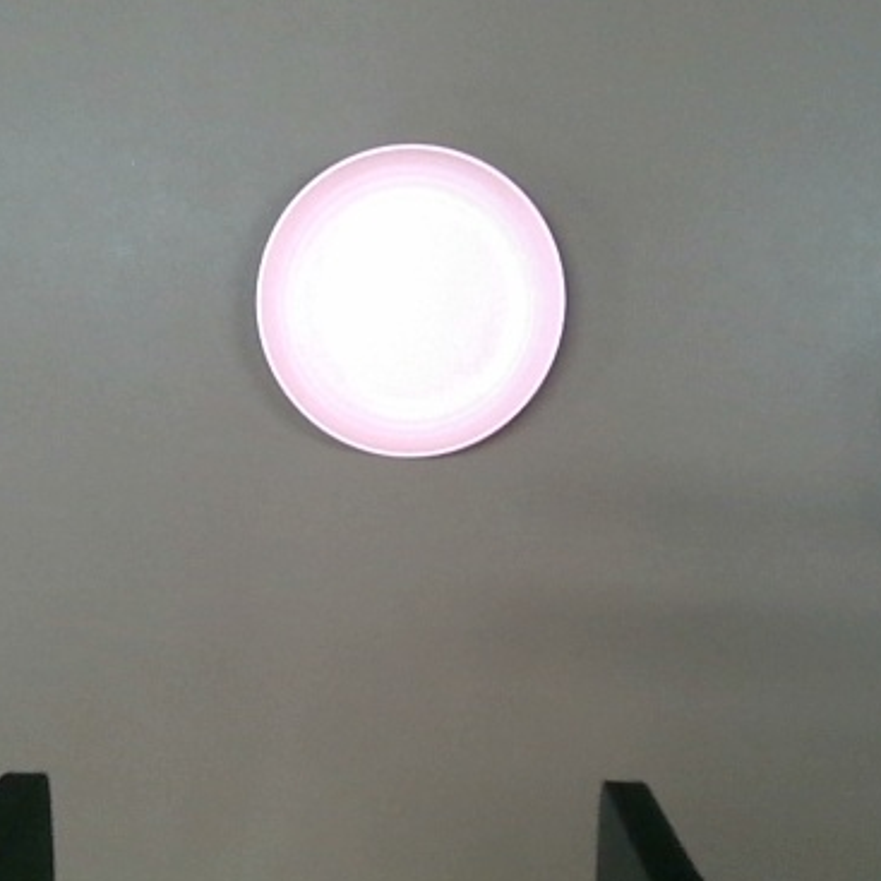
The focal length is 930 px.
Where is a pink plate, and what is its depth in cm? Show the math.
Pixel: (411, 270)
Edges: (301, 409), (520, 190)
Span in pixels = √((520 − 301)² + (409 − 190)²) = 310 px
True span ≈ 19.8 cm
Distance = focal length × true span / span in pixels = 930 × 19.8 / 310 = 59.4 cm
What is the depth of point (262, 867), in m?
0.690
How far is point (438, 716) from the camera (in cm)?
66.6
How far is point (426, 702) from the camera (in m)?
0.665
